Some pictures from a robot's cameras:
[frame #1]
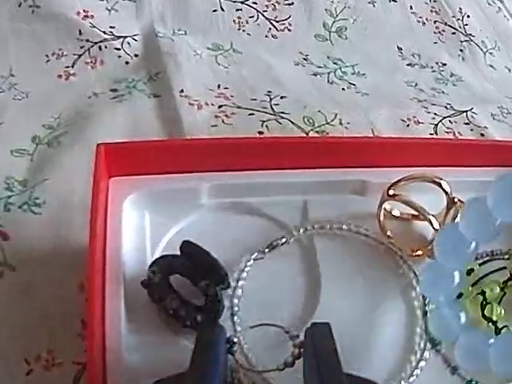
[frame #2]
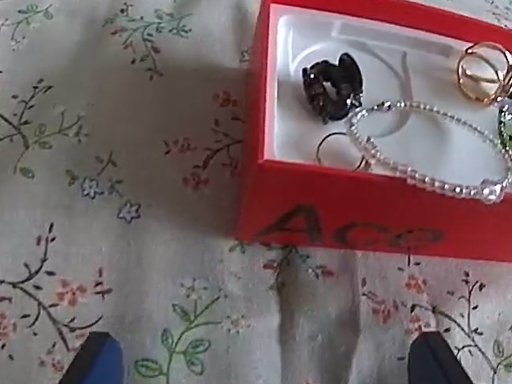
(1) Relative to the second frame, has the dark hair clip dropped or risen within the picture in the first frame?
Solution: dropped
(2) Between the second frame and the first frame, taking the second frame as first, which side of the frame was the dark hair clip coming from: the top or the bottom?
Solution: the top
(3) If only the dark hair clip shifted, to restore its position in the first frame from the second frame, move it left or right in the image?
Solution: left
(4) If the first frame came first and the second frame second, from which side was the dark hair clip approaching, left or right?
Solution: left
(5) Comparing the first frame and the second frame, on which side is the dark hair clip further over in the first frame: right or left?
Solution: left
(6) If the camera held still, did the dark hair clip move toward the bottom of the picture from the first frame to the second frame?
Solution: no
